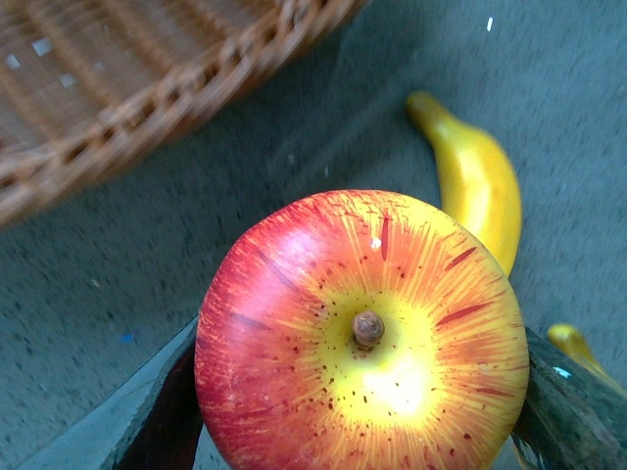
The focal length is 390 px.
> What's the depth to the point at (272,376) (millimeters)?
Approximately 66 millimeters
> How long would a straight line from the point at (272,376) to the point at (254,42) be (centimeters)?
Approximately 11.3 centimeters
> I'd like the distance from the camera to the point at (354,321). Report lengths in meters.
Approximately 0.071 meters
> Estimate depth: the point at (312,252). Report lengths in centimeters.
Approximately 7.1 centimeters
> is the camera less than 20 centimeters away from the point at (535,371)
Yep
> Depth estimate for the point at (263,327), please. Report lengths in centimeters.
Approximately 6.8 centimeters
